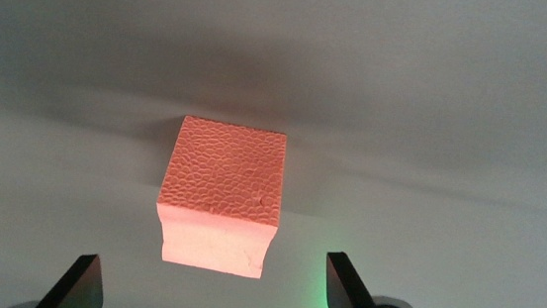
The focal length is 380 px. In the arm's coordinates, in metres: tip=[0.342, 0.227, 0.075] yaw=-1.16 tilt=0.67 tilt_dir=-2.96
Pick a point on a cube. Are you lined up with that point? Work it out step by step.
Cube: at (222, 192)
Going straight down, the gripper lands at: (232, 181)
Offset right in the image ≈ -0.005 m
Offset up in the image ≈ -0.003 m
Image right, in the arm's axes = (cos(yaw), sin(yaw)) = (cos(-1.16), sin(-1.16)) = (0.399, -0.917)
Image up, in the arm's axes = (-sin(yaw), cos(yaw)) = (0.917, 0.399)
Move = offset right × image right + offset up × image up = -0.005 × (0.399, -0.917) + (-0.003) × (0.917, 0.399) = (-0.005, 0.003) m
Goal = tip + move = (0.342, 0.227) + (-0.005, 0.003) = (0.337, 0.230) m
Length of the move = √((-0.005)² + 0.003²) = 0.006 m
Lined up (within 0.02 m)? 0.006 < 0.02, so yes
